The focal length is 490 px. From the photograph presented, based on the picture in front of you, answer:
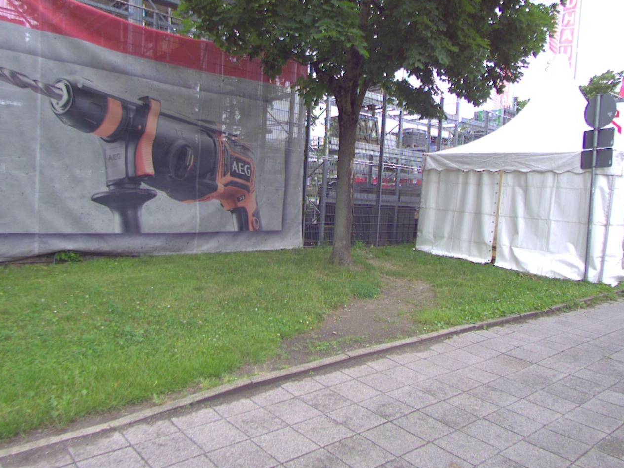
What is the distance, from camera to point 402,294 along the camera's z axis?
7.09 meters

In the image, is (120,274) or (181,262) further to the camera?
(181,262)

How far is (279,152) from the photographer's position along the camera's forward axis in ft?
33.1

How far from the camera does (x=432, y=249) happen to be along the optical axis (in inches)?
455

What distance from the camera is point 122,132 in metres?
7.90

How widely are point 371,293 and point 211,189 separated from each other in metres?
3.85

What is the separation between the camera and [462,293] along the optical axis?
23.2 feet

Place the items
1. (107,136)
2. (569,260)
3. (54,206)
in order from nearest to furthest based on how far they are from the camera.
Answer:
(54,206) < (107,136) < (569,260)

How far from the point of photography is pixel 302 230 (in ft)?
34.9

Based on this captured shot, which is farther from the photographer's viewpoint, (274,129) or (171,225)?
(274,129)

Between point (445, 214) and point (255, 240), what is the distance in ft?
14.9

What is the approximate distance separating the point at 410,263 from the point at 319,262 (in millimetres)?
2441

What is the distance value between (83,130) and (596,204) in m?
8.84

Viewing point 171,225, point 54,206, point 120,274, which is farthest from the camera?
point 171,225

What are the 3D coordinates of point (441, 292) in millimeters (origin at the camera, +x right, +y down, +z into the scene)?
(1814, 790, 7014)

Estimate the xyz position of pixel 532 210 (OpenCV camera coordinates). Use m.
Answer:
(4.36, -0.46, 10.00)

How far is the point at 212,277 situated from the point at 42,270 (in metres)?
2.29

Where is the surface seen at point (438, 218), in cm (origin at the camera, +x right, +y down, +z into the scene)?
(295, -35, 1163)

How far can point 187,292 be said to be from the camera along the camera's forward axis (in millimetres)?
5809

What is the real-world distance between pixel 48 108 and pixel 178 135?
2.13 metres

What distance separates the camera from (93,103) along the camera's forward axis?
751 centimetres

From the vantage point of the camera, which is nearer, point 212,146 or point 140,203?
point 140,203

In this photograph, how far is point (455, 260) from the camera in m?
9.90
